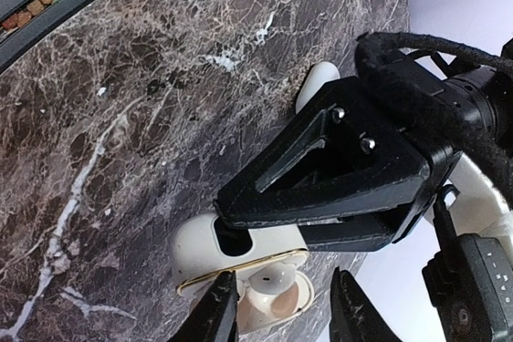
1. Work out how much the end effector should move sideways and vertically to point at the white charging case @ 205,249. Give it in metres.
left: 0.028 meters, then up: 0.002 meters
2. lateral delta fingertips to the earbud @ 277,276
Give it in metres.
left: 0.003 meters
